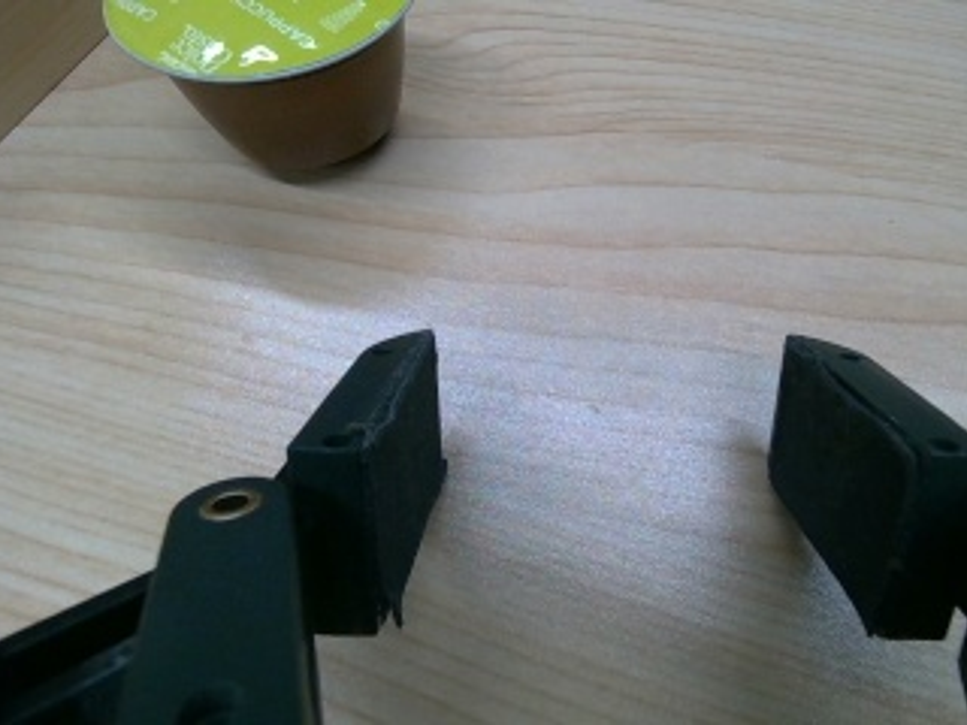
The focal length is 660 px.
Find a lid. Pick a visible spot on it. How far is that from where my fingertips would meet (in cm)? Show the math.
Where the fingertips would meet: at (606, 400), depth ≈ 11.2 cm
Lid: at (234, 40), depth ≈ 10.5 cm
Ahead = object depth − fingertip depth = 10.5 − 11.2 = -0.7 cm
Right of the fingertips ≈ -6.0 cm
Down from the fingertips ≈ -5.8 cm
Straight-line distance = √(ahead² + right² + down²) = √((-0.7)² + (-6.0)² + (-5.8)²) = 8.4 cm
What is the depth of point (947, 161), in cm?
14.2
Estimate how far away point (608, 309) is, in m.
0.12
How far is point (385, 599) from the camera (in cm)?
6.9
